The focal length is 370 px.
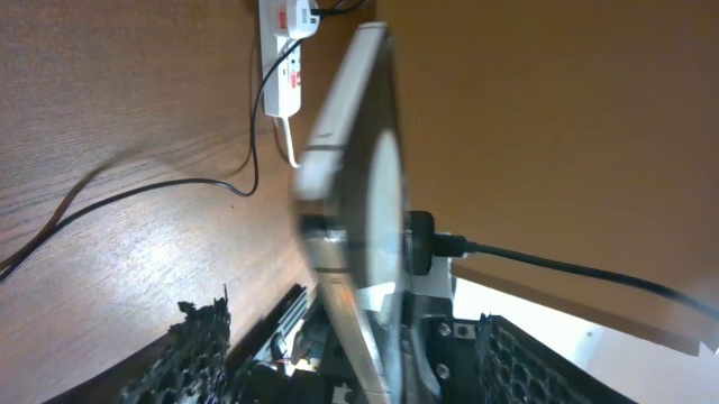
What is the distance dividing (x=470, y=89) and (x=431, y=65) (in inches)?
3.75

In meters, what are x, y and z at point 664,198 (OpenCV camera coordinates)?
(0.565, -0.009, 0.670)

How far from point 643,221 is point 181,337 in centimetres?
85.3

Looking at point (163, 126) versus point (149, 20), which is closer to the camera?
point (149, 20)

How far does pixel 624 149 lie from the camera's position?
26.40 inches

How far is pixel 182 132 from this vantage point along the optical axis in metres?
0.372

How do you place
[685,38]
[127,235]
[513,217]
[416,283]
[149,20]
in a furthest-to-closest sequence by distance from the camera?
[513,217], [685,38], [127,235], [149,20], [416,283]

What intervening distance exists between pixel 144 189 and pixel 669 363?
3.033 metres

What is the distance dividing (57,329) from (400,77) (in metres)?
0.721

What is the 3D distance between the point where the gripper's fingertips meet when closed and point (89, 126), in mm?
301

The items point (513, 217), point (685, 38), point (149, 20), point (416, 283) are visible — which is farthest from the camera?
point (513, 217)

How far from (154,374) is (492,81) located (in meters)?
0.778

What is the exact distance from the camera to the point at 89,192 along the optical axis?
29.6 cm

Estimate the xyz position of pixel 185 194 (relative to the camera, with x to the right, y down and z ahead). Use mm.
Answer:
(-188, -9, 393)

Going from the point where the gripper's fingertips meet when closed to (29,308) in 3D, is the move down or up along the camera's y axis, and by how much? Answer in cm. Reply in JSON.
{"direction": "down", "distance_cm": 4.6}

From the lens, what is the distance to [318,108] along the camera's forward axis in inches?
25.00

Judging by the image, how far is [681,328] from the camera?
2.402 feet

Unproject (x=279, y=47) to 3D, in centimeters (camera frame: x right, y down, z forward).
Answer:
(-10.1, -19.3, 45.1)

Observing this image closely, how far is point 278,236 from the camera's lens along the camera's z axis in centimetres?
59.7

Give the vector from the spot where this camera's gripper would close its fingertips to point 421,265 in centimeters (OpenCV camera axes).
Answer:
(4.1, 0.7, 14.0)

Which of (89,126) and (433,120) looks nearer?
(89,126)

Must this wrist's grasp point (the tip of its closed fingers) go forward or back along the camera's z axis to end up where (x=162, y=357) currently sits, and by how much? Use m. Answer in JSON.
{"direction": "back", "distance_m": 0.026}

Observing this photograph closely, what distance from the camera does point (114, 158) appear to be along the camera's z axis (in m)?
0.310

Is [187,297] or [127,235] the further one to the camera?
[187,297]

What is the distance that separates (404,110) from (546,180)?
33.6 centimetres

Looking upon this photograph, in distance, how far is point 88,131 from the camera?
28.5 centimetres

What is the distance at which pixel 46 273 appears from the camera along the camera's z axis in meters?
0.278
